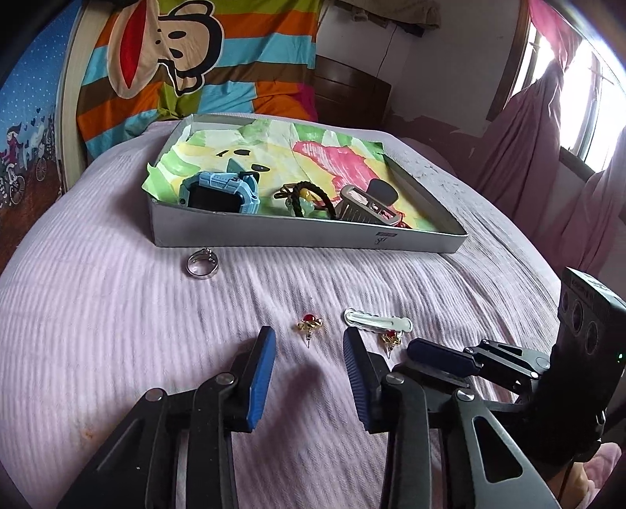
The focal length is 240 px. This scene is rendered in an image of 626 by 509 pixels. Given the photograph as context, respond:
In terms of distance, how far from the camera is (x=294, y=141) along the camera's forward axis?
32.3cm

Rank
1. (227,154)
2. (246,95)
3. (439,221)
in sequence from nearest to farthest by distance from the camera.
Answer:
1. (227,154)
2. (439,221)
3. (246,95)

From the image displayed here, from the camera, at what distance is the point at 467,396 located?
6.5 centimetres

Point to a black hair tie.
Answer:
(313, 196)

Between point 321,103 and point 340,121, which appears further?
point 340,121

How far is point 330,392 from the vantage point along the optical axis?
114 mm

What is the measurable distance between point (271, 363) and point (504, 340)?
0.238 meters

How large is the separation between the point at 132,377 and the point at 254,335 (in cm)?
6.5

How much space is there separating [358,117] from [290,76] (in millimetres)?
620

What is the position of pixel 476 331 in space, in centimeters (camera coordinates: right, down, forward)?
(15.5, 5.4, 18.0)

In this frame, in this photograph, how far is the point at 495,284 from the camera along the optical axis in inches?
9.17

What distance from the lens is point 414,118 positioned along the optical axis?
1260 mm

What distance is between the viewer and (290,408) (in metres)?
0.099

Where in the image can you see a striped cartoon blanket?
(187, 59)

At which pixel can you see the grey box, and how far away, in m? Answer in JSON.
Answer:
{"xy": [305, 237], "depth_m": 0.170}

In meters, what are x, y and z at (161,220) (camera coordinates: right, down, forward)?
(-0.089, -0.032, 0.124)

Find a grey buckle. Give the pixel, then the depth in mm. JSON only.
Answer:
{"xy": [364, 206], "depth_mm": 201}

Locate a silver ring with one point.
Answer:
[201, 263]

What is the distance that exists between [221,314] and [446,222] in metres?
0.312

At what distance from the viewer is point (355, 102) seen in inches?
53.12

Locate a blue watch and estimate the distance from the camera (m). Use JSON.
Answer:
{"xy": [221, 192], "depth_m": 0.137}

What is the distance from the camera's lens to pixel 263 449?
8.0cm

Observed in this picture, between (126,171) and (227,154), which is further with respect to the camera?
(227,154)
